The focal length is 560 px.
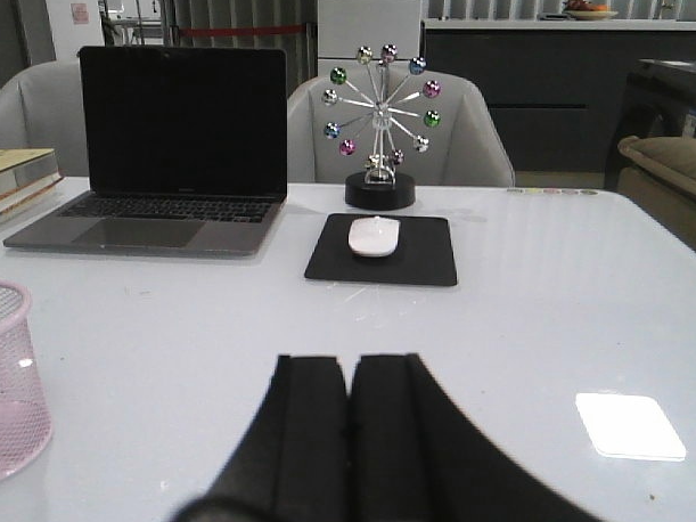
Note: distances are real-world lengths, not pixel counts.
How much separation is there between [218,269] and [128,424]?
0.812 feet

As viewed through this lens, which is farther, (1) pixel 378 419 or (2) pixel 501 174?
(2) pixel 501 174

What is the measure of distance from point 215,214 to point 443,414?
688 millimetres

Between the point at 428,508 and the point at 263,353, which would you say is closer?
the point at 428,508

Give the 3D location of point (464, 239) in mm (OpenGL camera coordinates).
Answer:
(145, 26, -700)

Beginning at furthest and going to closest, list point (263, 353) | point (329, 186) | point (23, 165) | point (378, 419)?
point (329, 186) → point (23, 165) → point (263, 353) → point (378, 419)

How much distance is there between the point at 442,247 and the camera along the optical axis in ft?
2.213

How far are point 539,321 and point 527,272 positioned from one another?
107mm

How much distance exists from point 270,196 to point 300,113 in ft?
0.826

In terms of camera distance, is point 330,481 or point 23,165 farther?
point 23,165

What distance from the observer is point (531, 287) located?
0.582 metres

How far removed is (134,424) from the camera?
1.286ft

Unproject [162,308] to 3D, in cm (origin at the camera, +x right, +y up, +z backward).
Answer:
(-17.9, -4.5, -54.0)

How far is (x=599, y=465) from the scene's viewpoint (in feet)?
1.181

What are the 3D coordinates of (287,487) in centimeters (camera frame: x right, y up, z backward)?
(-0.8, -3.1, -7.9)

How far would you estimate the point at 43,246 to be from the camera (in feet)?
2.161

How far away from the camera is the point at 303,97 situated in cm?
102.1

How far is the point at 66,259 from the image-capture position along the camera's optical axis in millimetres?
640

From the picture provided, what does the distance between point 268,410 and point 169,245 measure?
1.948ft

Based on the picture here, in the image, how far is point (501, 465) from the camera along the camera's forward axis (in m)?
0.082

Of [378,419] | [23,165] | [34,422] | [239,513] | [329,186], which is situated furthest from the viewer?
[329,186]

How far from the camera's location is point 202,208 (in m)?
0.772

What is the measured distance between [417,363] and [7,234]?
2.444 ft
